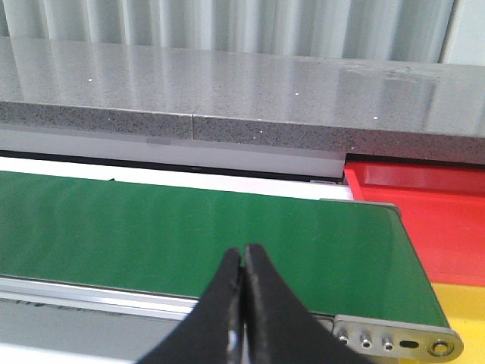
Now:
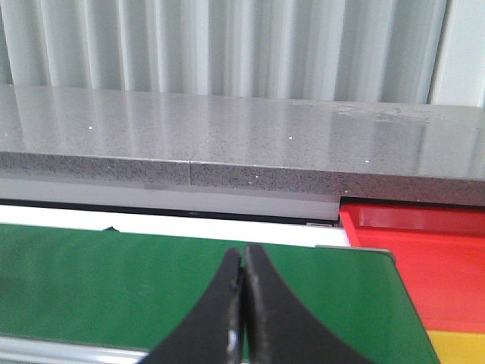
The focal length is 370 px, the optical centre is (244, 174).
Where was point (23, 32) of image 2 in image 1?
out of view
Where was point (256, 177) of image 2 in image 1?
[260, 132]
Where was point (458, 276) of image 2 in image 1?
[463, 233]
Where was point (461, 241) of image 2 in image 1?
[467, 200]
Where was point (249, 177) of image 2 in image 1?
[254, 131]
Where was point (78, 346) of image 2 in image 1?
[79, 286]
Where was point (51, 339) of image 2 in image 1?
[51, 280]
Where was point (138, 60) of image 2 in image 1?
[138, 12]
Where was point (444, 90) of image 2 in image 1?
[457, 49]
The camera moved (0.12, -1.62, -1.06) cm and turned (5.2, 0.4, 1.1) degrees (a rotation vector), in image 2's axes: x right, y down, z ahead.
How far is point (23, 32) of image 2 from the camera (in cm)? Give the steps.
In image 1: out of view, so can't triangulate
Depth by eye ≈ 100.8 cm
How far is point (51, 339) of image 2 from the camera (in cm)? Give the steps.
In image 1: (51, 280)
Lens distortion: small
With the camera's turn undone = (51, 280) rotated by (-5.2, -0.4, -1.1) degrees = (44, 322)
Parallax in y = 322 - 339 = -17 px
Pixels from centre = 322 - 174 = 148 px
Depth = (focal length × move down - pixels from centre × move ahead) / parallax = (370 × (-1.62) - 148 × (-1.06)) / (-17) = (-599.4 - (-156.88)) / (-17) = -442.52 / (-17) = 26.0 cm
